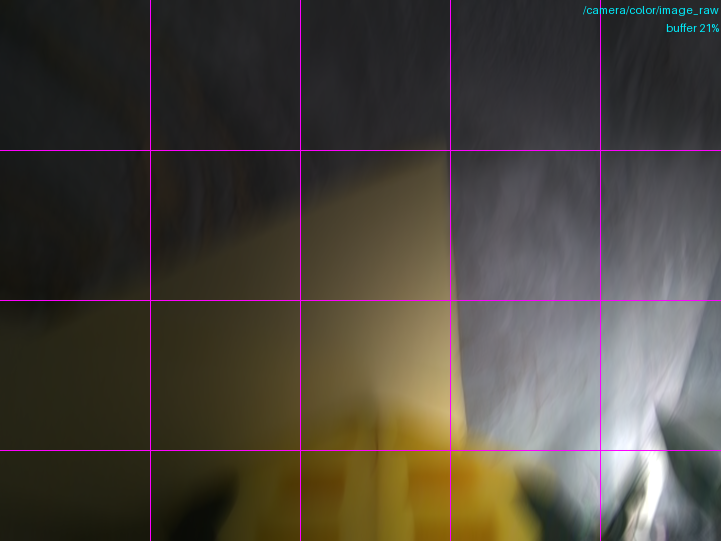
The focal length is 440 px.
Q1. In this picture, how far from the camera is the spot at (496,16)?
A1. ~0.091 m

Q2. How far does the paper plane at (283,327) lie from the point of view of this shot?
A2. ~0.069 m

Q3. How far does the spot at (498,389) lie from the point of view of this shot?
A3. ~0.138 m

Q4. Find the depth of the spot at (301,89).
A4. ~0.063 m

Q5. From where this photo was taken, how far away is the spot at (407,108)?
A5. ~0.079 m

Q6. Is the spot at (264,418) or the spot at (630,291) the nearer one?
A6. the spot at (264,418)

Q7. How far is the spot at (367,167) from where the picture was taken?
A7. ~0.076 m

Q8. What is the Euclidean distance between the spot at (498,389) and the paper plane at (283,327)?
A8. ~0.093 m

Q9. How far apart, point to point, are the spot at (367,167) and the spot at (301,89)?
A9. ~0.018 m

